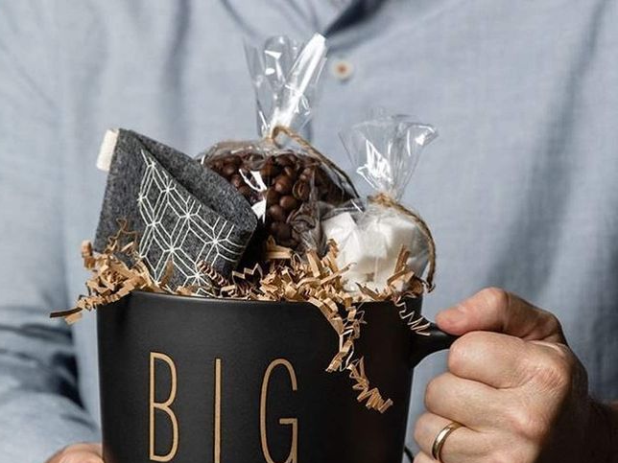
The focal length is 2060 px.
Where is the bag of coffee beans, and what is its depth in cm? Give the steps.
Location: (276, 165)
Endpoints: (282, 36), (284, 255)
Size in the image = √((284 − 282)² + (255 − 36)²) = 219 px
True size ≈ 11.0 cm
Distance from the camera = focal length × true size ÷ size in the image = 2060 × 11.0 ÷ 219 = 103.5 cm
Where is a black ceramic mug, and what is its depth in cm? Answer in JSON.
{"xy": [253, 447], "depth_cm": 96.5}
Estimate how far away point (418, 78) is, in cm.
130.5
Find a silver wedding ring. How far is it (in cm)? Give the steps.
Location: (442, 440)
Endpoints: (434, 457), (453, 422)
Size in the image = √((453 − 434)² + (457 − 422)²) = 40 px
True size ≈ 2.0 cm
Distance from the camera = focal length × true size ÷ size in the image = 2060 × 2.0 ÷ 40 = 103.0 cm
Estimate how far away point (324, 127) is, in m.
1.31
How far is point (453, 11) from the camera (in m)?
1.31
